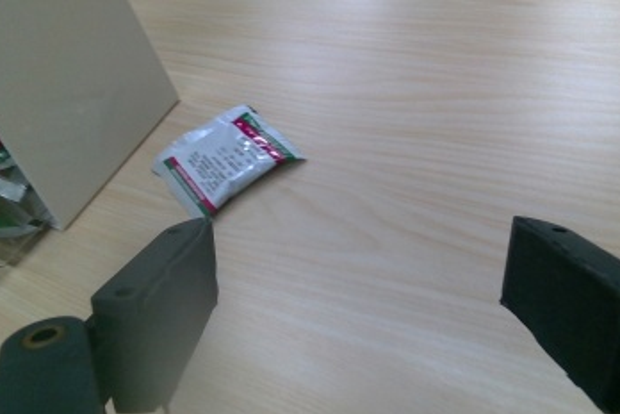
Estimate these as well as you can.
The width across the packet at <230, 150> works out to 73mm.
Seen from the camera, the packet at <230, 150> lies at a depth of 236mm.
